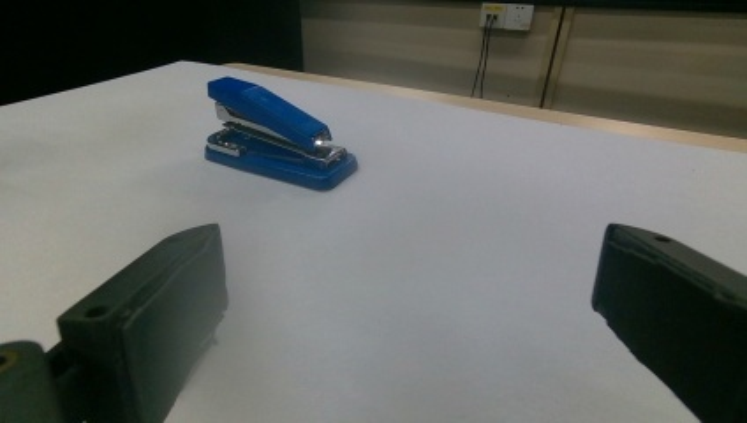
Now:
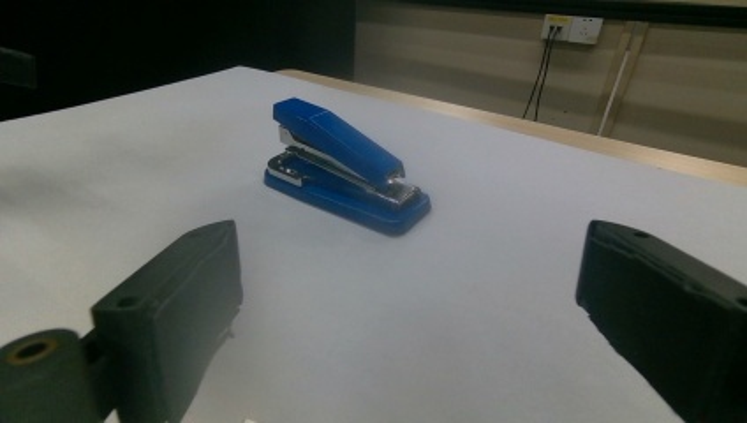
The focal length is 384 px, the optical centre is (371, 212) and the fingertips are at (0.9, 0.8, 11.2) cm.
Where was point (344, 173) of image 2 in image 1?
[277, 140]
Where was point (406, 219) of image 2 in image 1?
[333, 175]
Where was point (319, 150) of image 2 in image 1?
[253, 122]
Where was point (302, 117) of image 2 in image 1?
[234, 92]
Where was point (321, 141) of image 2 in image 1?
[254, 113]
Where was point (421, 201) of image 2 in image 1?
[348, 160]
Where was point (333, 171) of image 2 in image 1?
[268, 140]
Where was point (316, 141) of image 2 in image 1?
[249, 113]
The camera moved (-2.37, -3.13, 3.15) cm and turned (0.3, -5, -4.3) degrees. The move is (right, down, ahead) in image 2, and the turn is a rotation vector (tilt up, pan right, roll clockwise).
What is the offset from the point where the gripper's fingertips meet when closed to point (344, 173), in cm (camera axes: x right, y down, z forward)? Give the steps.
Same point in image 1: (277, 140)
Lens distortion: small
With the camera's turn undone = (277, 140) rotated by (-0.3, 5, 4.3) degrees = (317, 138)
Disparity in y = 138 - 173 = -35 px
Pixels from centre = 138 - 212 = -74 px
Depth = (focal length * move down - pixels from centre * move ahead) / disparity = (384 * (-3.13) - (-74) * 3.15) / (-35) = (-1201.92 - (-233.1)) / (-35) = -968.82 / (-35) = 27.7 cm
Right of the camera = (x - centre x) * depth / focal length = (344 - 371) * 27.7 / 384 = -1.9 cm
Down from the camera = (y - centre y) * depth / focal length = (173 - 212) * 27.7 / 384 = -2.8 cm
Offset = (right, down, depth) - fingertips = (-1.9, -2.8, 27.7) - (0.9, 0.8, 11.2) = (-2.8, -3.6, 16.5) cm
Is that point where the fingertips would close? no
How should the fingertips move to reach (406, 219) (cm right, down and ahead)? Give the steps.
Same point in image 1: (333, 175)
Lens distortion: small
With the camera's turn undone = (333, 175) rotated by (-0.3, 5, 4.3) degrees = (369, 176)
Disparity in y = 176 - 219 = -43 px
Pixels from centre = 176 - 212 = -36 px
Depth = (focal length * move down - pixels from centre * move ahead) / disparity = (384 * (-3.13) - (-36) * 3.15) / (-43) = (-1201.92 - (-113.4)) / (-43) = -1088.52 / (-43) = 25.3 cm
Right of the camera = (x - centre x) * depth / focal length = (406 - 371) * 25.3 / 384 = 2.3 cm
Down from the camera = (y - centre y) * depth / focal length = (219 - 212) * 25.3 / 384 = 0.5 cm
Offset = (right, down, depth) - fingertips = (2.3, 0.5, 25.3) - (0.9, 0.8, 11.2) = (1.4, -0.3, 14.1) cm
Is that point where the fingertips would close? no
